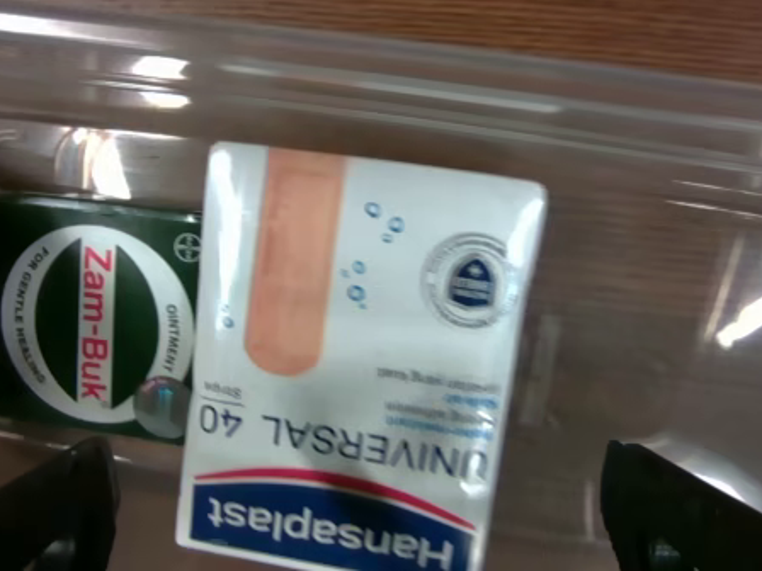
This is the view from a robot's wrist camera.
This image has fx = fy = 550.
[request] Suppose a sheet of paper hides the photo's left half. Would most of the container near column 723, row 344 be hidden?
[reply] No
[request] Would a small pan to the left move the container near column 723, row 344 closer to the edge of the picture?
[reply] Yes
